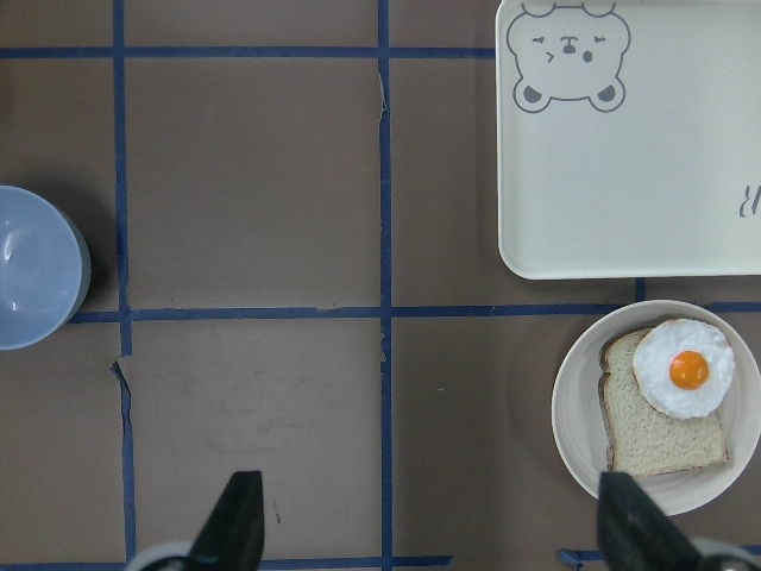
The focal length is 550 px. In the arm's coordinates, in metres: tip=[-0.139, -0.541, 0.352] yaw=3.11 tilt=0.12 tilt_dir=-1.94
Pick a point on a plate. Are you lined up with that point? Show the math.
Plate: pixel (577, 416)
Where the gripper would land: (385, 351)
Gap right in the picture: about 0.177 m
Gap up in the picture: about -0.064 m
Picture right, in the arm's axes = (cos(yaw), sin(yaw)) = (cos(3.11), sin(3.11)) = (-1.000, 0.032)
Picture up, in the arm's axes = (-sin(yaw), cos(yaw)) = (-0.032, -1.000)
Move = gap right * picture right + gap up * picture up = 0.177 * (-1.000, 0.032) + (-0.064) * (-0.032, -1.000) = (-0.175, 0.070) m
Goal = tip + move = (-0.139, -0.541) + (-0.175, 0.070) = (-0.314, -0.471) m
Distance to move = sqrt((-0.175)^2 + 0.070^2) = 0.188 m
Lined up (within 0.02 m)? 0.188 >= 0.02, so no
